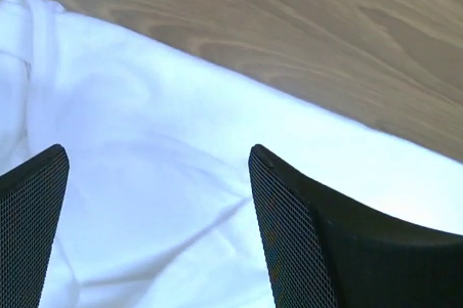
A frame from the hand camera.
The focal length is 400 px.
How far forward along the gripper's pointing direction does the shirt seen at [151, 192] sit relative to the gripper's fingertips?
[A] 0.02 m
[B] 0.01 m
[C] 0.04 m
C
